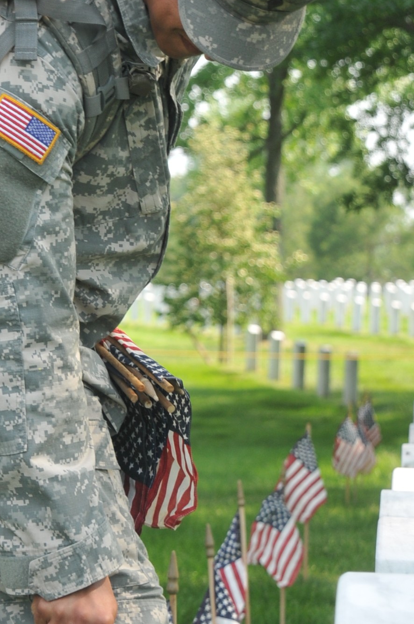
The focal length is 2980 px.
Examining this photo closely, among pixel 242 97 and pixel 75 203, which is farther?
pixel 242 97

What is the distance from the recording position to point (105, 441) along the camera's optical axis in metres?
5.87

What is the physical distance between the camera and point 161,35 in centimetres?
555

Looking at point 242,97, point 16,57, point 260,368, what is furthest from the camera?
point 242,97

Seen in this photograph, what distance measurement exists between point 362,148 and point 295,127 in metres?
17.3

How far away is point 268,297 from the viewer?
180ft

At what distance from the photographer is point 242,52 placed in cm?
526

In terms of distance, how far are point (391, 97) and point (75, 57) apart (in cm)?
4509

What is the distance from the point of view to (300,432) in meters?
31.8

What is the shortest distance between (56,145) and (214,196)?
47376mm

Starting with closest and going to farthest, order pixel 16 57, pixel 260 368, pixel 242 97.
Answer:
1. pixel 16 57
2. pixel 260 368
3. pixel 242 97

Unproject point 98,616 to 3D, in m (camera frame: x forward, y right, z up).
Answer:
(5.32, -0.19, -0.54)

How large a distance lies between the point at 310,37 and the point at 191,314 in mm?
22366

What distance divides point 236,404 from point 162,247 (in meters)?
32.5

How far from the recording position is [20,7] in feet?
17.5

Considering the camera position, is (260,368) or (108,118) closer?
(108,118)

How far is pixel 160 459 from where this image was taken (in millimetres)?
6592

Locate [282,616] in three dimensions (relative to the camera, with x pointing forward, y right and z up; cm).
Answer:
(1146, 29, -117)

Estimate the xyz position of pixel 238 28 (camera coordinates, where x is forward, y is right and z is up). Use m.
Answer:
(5.22, 0.05, 0.50)

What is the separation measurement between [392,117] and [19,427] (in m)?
32.3

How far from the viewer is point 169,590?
8.15 m

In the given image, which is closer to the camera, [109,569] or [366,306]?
[109,569]

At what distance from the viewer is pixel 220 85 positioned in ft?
188
